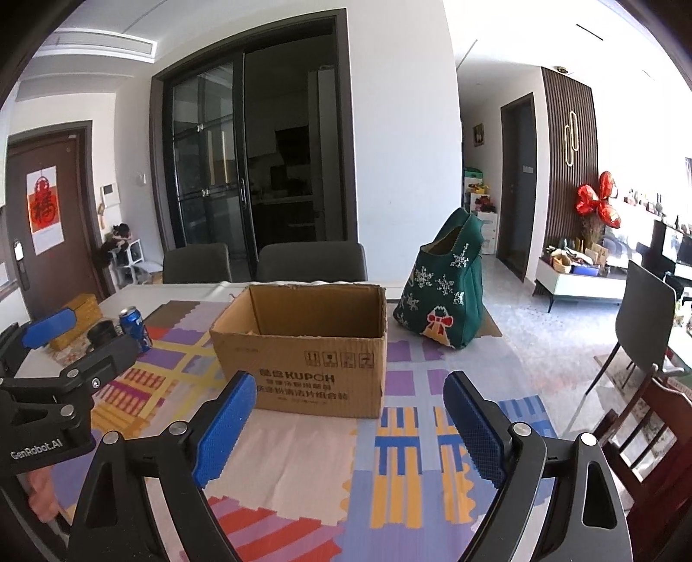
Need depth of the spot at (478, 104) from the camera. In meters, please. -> 2.90
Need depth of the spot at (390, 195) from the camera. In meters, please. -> 1.39
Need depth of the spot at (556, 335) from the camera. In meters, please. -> 1.60
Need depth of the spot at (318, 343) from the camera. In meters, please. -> 0.30
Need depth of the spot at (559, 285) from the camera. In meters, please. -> 1.75
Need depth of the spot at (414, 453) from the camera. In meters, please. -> 0.30
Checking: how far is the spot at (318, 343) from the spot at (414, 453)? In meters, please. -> 0.19
